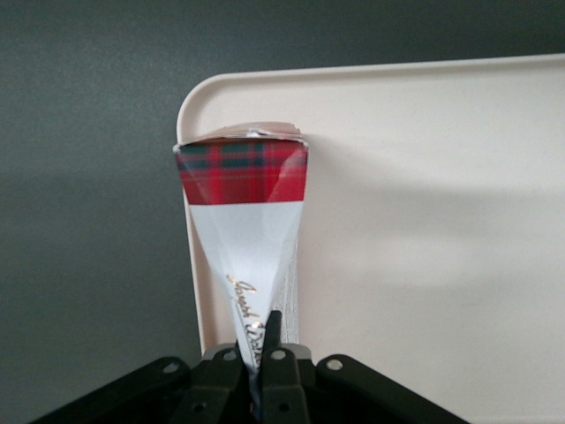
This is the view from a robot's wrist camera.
closer one? the long red cookie box at (x=244, y=221) / the surface at (x=305, y=291)
Return JSON.
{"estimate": "long red cookie box at (x=244, y=221)"}
What is the depth value of the surface at (x=284, y=379)? Give it in centimetres. Return JSON.
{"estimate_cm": 9.9}
I'd like the distance from the camera to the surface at (x=388, y=82). Give it in centimetres. Return JSON.
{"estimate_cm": 21.5}
How far does the camera sit from the surface at (x=55, y=110)? Give it in centimetres. Return JSON.
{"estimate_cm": 22.5}
What's the as-the-crow-flies distance from the long red cookie box at (x=244, y=221) to the surface at (x=120, y=273)? Give it in centimetres. Return JSON.
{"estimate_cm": 17.1}
